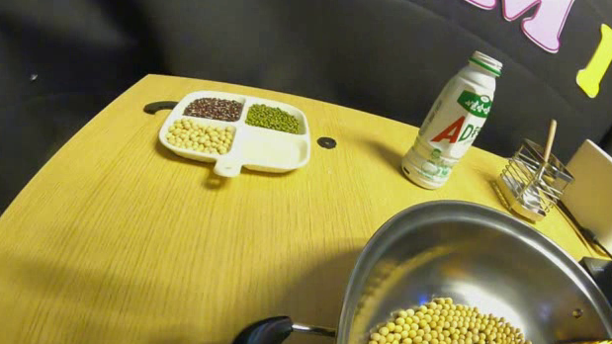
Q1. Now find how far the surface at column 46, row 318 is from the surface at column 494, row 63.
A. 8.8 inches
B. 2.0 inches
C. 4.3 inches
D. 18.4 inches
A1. D. 18.4 inches

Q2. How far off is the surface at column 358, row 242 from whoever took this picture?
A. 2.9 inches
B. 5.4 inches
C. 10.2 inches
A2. C. 10.2 inches

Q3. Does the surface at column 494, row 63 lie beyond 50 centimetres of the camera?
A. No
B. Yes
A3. A. No

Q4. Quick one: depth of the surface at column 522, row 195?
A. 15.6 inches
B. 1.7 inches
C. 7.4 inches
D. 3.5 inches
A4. A. 15.6 inches

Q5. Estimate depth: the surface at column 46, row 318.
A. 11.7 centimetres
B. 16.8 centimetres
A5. A. 11.7 centimetres

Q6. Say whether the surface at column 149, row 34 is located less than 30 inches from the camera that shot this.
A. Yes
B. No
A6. A. Yes

